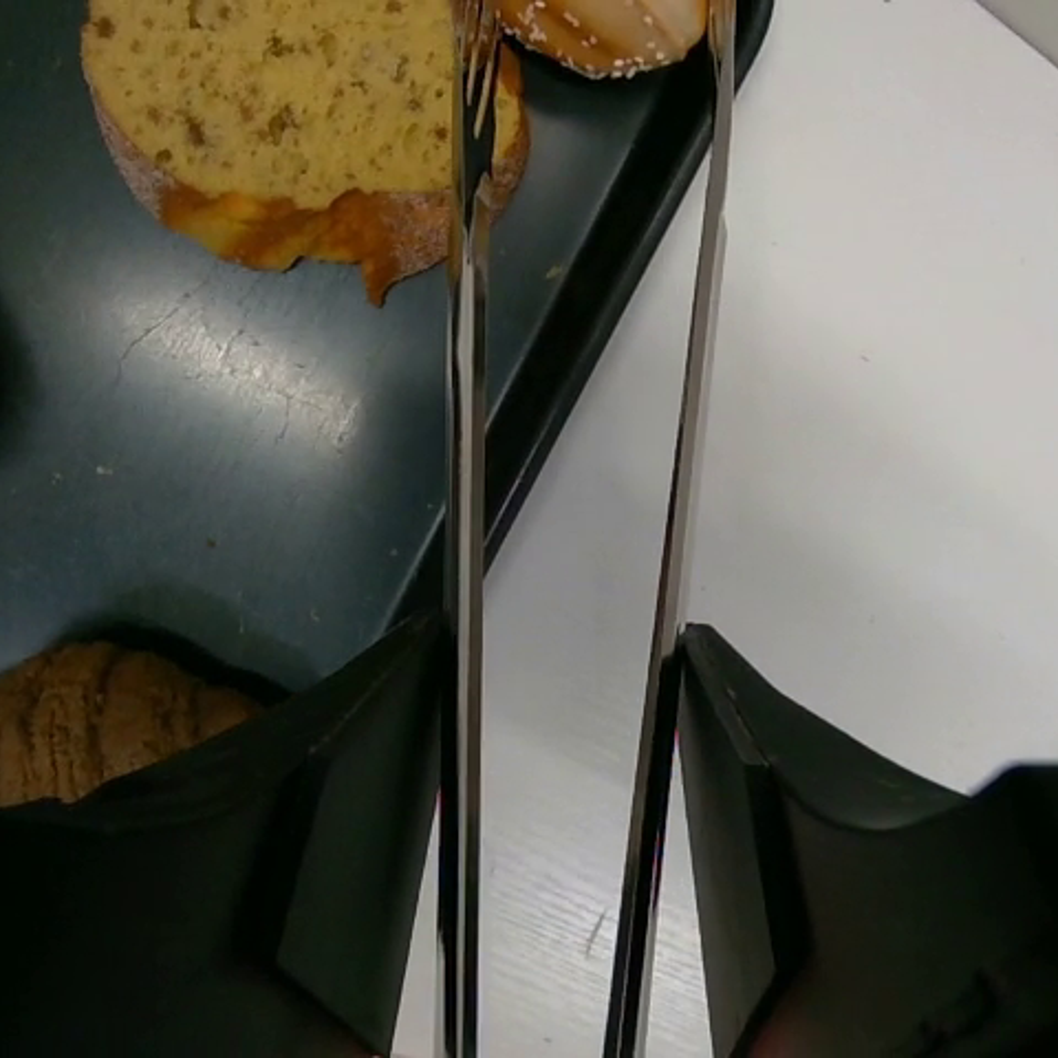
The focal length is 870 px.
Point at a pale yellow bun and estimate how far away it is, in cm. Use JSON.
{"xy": [602, 38], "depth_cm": 21.8}
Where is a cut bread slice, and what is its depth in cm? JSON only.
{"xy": [274, 126], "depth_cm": 20.7}
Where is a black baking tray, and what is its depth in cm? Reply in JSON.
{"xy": [195, 441], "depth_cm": 24.0}
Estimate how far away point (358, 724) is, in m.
0.10
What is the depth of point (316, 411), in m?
0.24
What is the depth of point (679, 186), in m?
0.24
